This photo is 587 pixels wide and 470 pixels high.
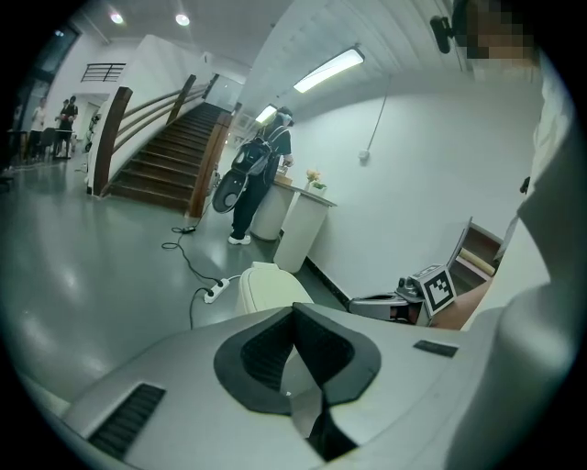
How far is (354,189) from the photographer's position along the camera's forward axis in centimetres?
130.7

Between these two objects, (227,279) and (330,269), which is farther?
(330,269)

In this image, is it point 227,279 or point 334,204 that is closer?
point 227,279

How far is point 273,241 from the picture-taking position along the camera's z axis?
1.902m

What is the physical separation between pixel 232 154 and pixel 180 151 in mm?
4012

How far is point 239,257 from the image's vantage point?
4.108 feet

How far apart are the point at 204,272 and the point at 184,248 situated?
341 millimetres

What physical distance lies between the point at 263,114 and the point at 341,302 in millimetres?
4088

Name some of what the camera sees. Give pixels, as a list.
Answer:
- staircase (165, 155)

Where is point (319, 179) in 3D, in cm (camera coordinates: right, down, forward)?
(34.5, -73.1, 176.0)

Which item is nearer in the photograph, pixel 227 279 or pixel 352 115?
pixel 227 279

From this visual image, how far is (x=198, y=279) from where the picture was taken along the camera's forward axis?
0.797 meters

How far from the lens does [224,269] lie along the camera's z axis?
101.0 centimetres

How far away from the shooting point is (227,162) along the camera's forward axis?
503.0 centimetres

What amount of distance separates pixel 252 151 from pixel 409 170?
141.3 cm

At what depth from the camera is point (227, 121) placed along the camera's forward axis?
4.157 feet

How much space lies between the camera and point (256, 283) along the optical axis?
416 mm

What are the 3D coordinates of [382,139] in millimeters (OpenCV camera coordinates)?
(875, -936, 1081)
